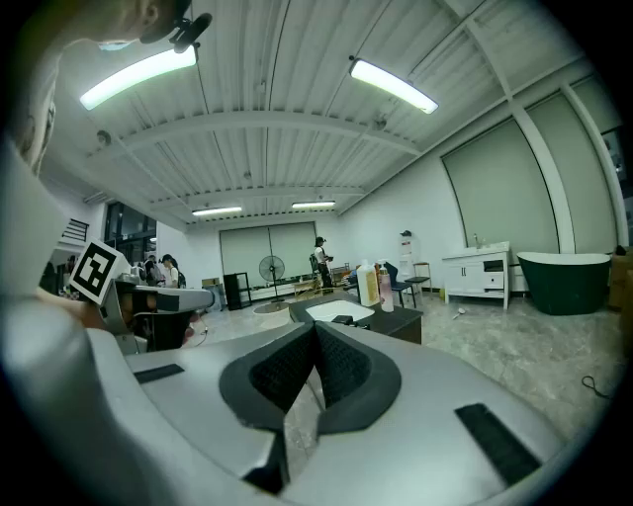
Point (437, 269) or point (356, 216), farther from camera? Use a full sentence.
Out of point (437, 269) and point (356, 216), the one further from the camera is point (356, 216).
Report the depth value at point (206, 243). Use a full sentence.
The depth of point (206, 243) is 4.36 m.
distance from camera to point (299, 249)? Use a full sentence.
Point (299, 249) has a depth from the camera of 5.14 m.
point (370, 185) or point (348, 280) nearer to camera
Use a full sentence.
Out of point (370, 185) and point (348, 280), closest to the camera is point (370, 185).
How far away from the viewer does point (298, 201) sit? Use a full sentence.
Along the camera's viewing axis, point (298, 201) is 4.39 m out.
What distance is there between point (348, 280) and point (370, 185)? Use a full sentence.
As the crow flies, point (348, 280) to point (370, 185) is 2.84 m.
